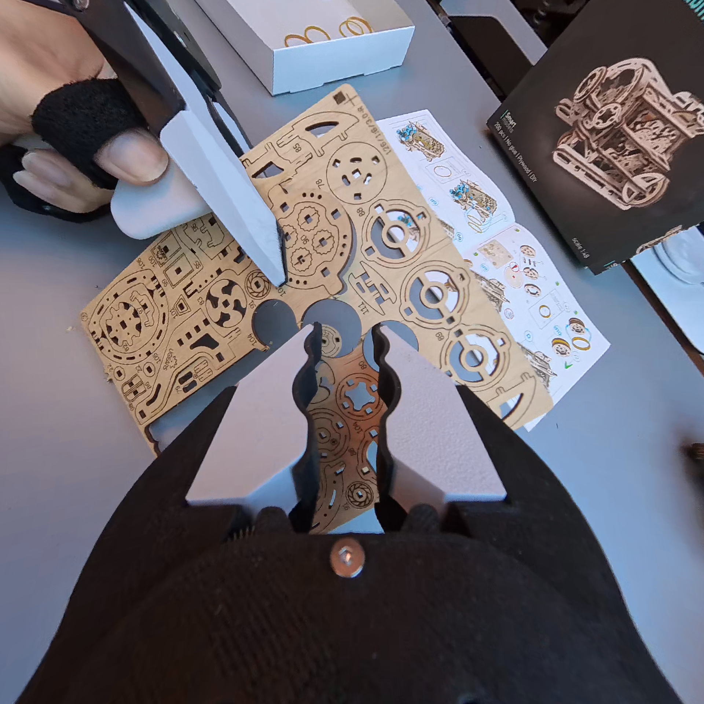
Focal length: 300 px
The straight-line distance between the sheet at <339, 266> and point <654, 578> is 329 millimetres.
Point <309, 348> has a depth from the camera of 117 millimetres.
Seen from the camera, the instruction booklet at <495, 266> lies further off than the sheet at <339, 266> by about 133 millimetres.
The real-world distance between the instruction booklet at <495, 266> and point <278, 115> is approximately 233 millimetres.
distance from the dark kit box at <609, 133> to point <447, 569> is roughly 367 millimetres
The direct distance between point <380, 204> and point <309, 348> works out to 73 millimetres.
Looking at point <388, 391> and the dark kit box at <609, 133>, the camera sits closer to point <388, 391>.
